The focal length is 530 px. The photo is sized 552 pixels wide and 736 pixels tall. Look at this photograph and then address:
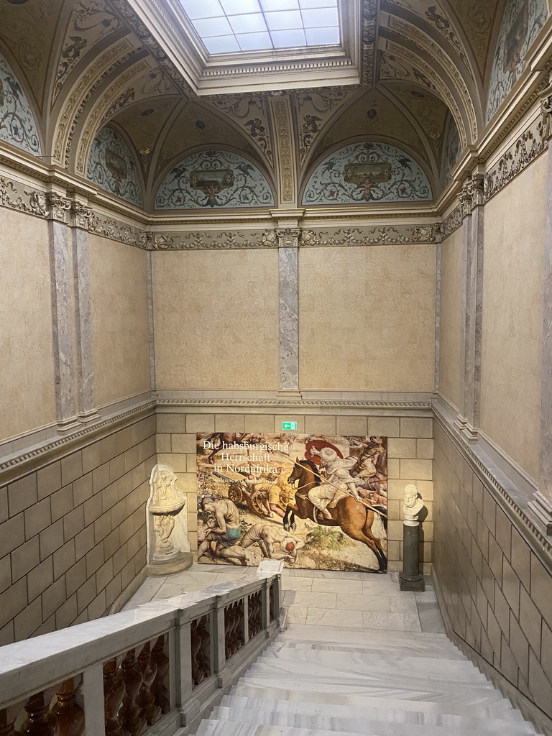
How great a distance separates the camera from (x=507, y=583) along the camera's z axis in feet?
16.4

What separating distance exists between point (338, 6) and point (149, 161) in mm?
4904

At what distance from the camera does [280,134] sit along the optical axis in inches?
389

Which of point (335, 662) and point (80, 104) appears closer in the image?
point (335, 662)

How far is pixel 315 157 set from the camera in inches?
412

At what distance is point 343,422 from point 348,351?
1.43 meters

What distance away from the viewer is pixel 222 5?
690 centimetres

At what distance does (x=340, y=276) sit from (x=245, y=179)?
2740 millimetres

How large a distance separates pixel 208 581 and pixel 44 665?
8.58m

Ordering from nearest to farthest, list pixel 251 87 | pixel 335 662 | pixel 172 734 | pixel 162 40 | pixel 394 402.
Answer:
1. pixel 172 734
2. pixel 335 662
3. pixel 162 40
4. pixel 251 87
5. pixel 394 402

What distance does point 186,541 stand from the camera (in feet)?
36.7

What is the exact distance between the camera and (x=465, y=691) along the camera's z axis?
16.0 feet

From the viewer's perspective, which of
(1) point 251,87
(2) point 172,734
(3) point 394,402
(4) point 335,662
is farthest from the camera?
(3) point 394,402

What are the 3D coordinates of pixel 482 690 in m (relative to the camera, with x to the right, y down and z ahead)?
(1.92, 3.00, 4.97)

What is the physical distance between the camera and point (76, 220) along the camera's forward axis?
310 inches

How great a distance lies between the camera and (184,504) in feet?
36.0

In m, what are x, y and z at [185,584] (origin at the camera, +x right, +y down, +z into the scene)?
(-1.74, 4.14, 10.21)

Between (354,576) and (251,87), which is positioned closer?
(251,87)

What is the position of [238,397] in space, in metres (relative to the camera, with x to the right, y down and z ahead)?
(-0.77, 0.61, 10.86)

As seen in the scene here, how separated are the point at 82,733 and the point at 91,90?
7.72 m

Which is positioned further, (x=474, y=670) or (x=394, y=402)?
(x=394, y=402)

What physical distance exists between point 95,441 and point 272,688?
16.5 ft

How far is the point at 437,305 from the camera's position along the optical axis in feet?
33.4
